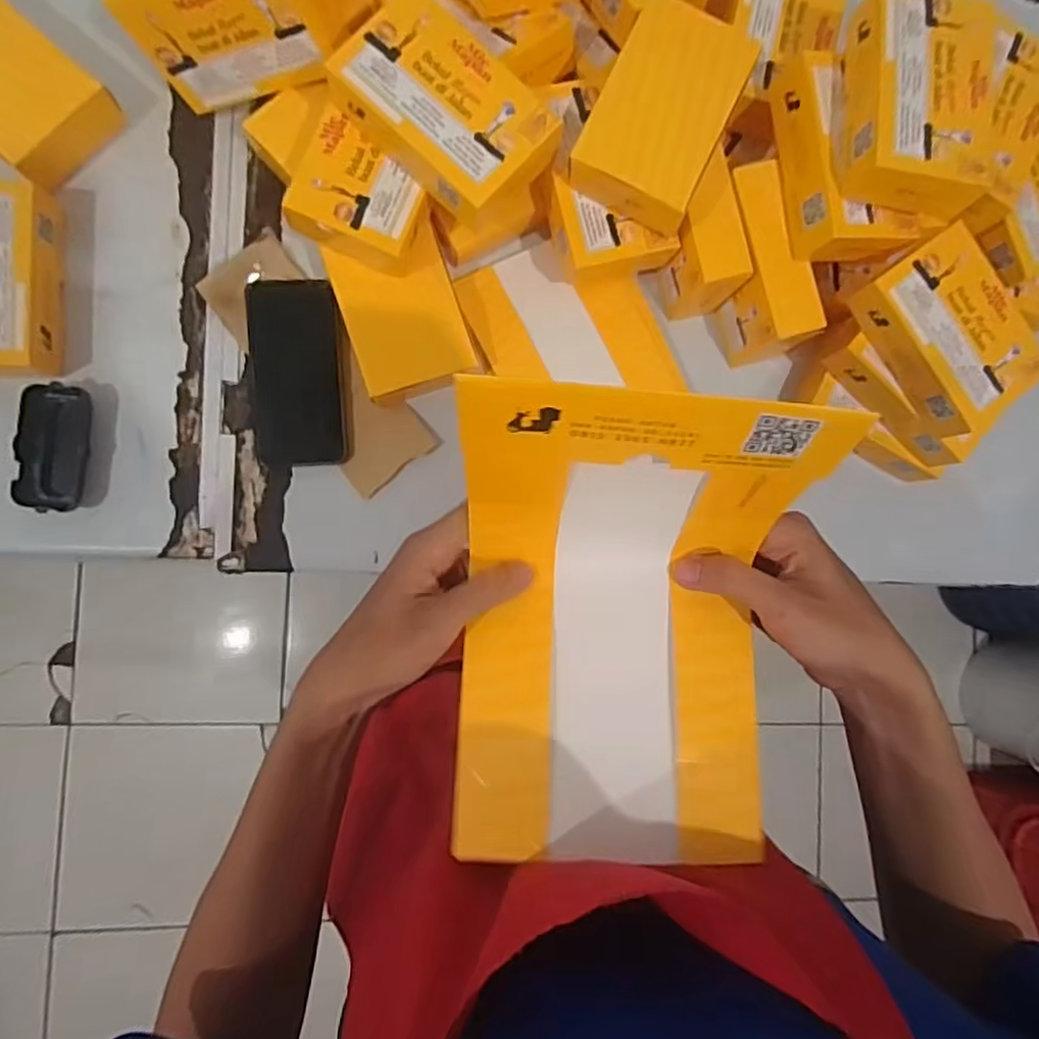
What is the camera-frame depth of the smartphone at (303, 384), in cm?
62.8
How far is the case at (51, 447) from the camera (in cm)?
59.5
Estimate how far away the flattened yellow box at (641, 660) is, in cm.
29.6
